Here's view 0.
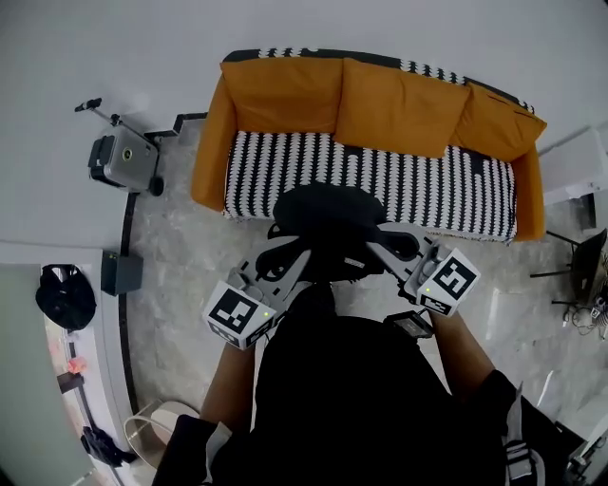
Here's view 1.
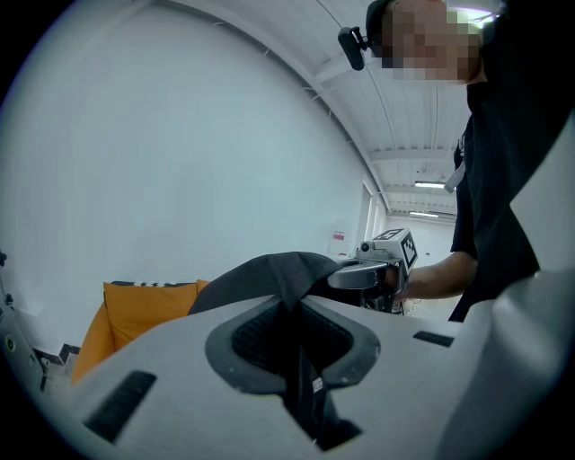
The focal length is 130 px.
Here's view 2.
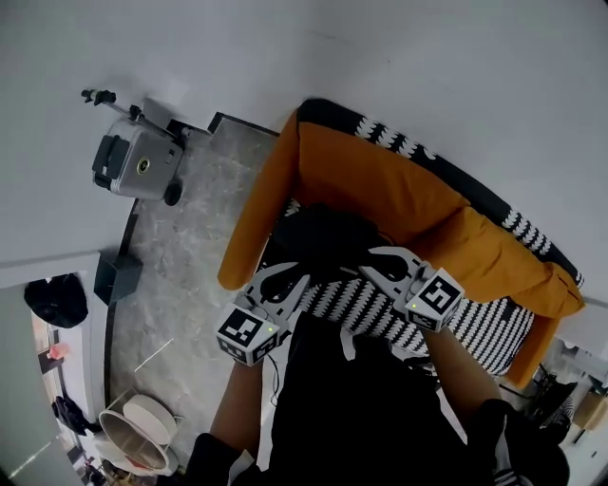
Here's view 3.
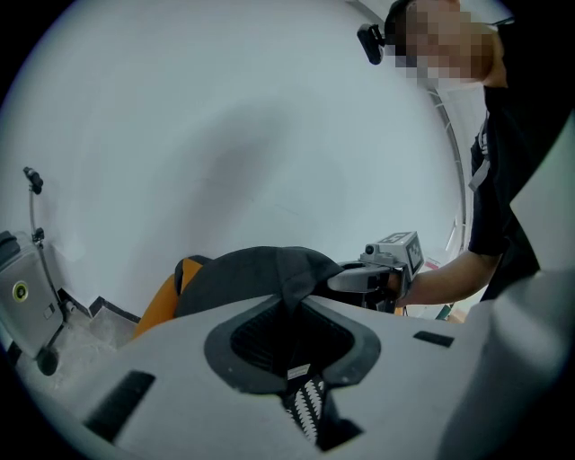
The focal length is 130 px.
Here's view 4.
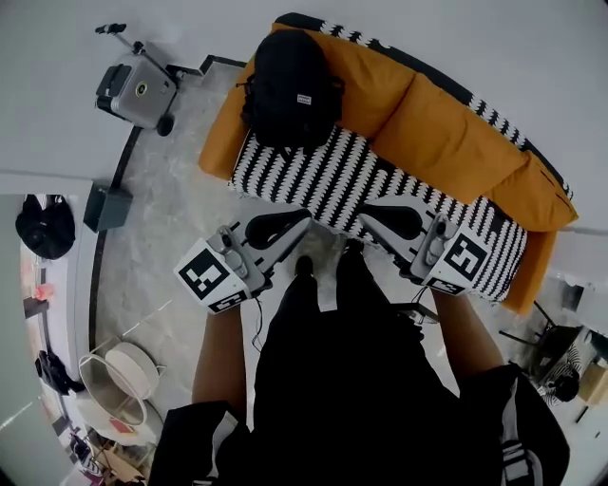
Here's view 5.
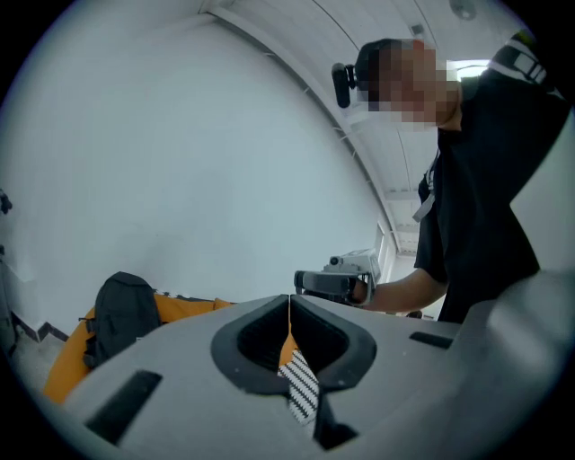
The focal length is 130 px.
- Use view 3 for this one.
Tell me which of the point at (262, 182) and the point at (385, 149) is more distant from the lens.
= point at (385, 149)
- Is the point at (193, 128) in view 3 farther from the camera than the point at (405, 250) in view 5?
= No
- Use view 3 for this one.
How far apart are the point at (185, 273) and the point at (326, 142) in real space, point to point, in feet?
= 2.4
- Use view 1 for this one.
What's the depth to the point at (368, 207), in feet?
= 11.2
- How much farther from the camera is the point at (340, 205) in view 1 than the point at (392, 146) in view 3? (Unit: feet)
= 4.1
